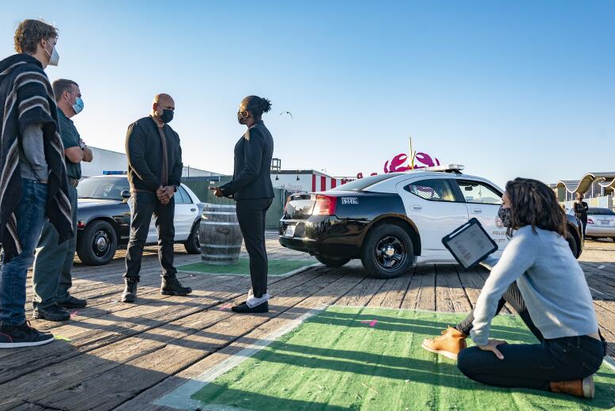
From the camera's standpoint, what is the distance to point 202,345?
3.09 m

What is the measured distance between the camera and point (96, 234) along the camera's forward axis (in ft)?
24.1

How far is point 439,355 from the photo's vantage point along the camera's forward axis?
9.77 ft

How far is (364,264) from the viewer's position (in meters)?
6.37

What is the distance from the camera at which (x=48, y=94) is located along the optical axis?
10.1 ft

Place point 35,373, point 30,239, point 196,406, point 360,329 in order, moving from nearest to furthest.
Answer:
point 196,406
point 35,373
point 30,239
point 360,329

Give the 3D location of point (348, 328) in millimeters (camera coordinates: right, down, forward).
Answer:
(327, 983, 3623)

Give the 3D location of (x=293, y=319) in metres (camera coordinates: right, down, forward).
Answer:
(-0.12, 0.98, 3.89)

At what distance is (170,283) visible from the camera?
15.9 ft

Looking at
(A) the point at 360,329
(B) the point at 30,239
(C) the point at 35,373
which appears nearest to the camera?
(C) the point at 35,373

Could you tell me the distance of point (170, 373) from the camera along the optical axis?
2.57 m

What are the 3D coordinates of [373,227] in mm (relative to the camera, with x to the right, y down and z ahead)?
(934, 314, 6385)

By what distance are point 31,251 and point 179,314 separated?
4.51ft

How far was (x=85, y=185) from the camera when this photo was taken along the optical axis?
840 cm

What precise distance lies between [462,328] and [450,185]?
4.52 metres

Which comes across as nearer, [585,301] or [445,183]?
[585,301]

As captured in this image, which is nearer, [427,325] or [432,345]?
[432,345]

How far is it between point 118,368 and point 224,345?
2.32 feet

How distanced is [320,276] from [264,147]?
116 inches

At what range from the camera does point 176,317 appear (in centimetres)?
388

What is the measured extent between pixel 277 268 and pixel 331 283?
1.74m

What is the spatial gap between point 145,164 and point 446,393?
347 cm
